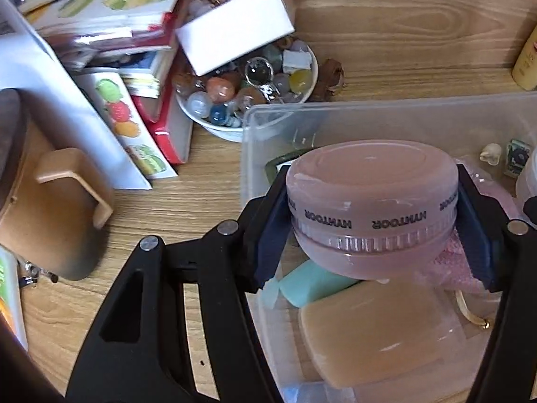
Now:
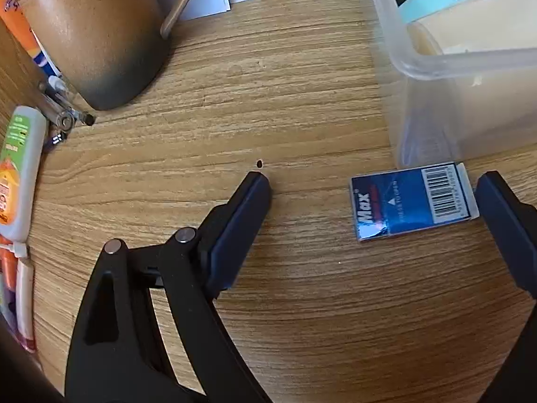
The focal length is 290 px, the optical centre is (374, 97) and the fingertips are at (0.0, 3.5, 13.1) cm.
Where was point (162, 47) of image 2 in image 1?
[100, 234]
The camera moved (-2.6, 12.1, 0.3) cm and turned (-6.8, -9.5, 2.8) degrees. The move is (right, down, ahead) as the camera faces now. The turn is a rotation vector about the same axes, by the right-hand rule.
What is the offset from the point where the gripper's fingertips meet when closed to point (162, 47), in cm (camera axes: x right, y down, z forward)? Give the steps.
Same point in image 1: (100, 234)
Lens distortion: too large to triangulate
Depth ≈ 14.9 cm
Right of the camera ≈ -13.7 cm
Down from the camera ≈ -3.2 cm
Offset = (right, down, depth) - fingertips = (-13.7, -3.2, 14.9) - (0.0, 3.5, 13.1) = (-13.7, -6.7, 1.8) cm
If I closed now, would that point be between the fingertips? no
